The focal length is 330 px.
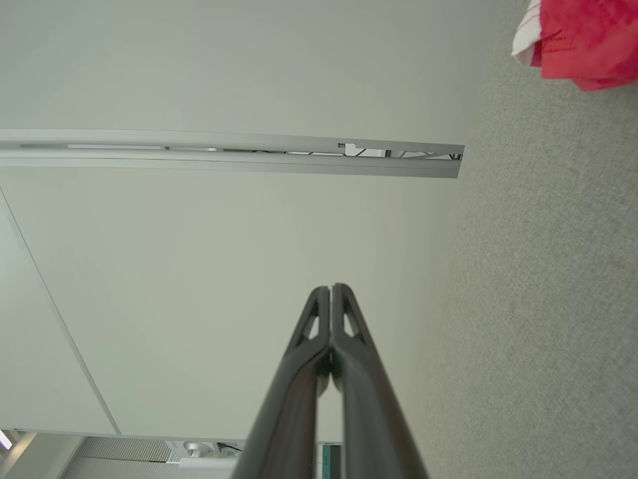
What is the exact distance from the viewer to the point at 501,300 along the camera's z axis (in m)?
0.245

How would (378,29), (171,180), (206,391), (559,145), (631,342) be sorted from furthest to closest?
(206,391) → (171,180) → (378,29) → (559,145) → (631,342)

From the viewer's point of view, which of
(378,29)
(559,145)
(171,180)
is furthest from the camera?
(171,180)

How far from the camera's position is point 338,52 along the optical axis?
0.620 metres

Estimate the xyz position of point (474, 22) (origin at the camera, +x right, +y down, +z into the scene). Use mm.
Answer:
(268, -374, 582)

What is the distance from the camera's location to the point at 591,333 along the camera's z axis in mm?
159

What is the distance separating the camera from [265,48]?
627 mm

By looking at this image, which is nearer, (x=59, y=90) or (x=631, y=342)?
(x=631, y=342)

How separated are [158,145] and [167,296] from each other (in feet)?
1.190

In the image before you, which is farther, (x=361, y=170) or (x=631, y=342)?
(x=361, y=170)

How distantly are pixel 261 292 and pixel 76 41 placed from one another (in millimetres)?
619

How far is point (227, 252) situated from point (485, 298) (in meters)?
0.626

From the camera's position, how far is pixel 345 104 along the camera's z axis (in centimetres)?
65.7

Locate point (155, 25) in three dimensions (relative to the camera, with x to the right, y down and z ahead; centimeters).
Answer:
(-29.6, -38.6, 62.2)

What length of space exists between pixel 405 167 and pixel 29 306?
100.0cm

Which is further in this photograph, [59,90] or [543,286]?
[59,90]

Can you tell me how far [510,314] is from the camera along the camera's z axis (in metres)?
0.233

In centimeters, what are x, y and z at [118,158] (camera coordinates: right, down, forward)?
(-42.2, -16.9, 71.4)

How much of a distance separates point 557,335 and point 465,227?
0.168m

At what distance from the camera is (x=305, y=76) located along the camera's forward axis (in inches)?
25.27

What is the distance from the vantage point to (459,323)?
336mm

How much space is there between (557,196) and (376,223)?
0.552m

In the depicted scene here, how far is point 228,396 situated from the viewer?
3.154 ft
